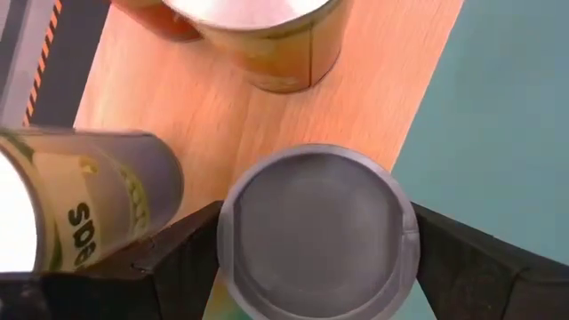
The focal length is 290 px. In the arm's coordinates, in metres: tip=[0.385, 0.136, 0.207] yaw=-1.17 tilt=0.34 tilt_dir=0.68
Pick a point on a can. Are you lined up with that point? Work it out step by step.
Can: pixel (92, 183)
Spot straight below the gripper: (313, 212)
Error right in the image ≈ -0.081 m
Error up in the image ≈ 0.011 m
Image right, in the arm's axes = (cos(yaw), sin(yaw)) = (cos(-1.17), sin(-1.17)) = (0.390, -0.921)
Image up, in the arm's axes = (-sin(yaw), cos(yaw)) = (0.921, 0.390)
Move = error right × image right + error up × image up = -0.081 × (0.390, -0.921) + 0.011 × (0.921, 0.390) = (-0.021, 0.079) m
New position = tip + move = (0.385, 0.136) + (-0.021, 0.079) = (0.364, 0.215) m
Distance to move = √((-0.021)² + 0.079²) = 0.082 m
Lined up (within 0.02 m)? 0.082 ≥ 0.02, so no
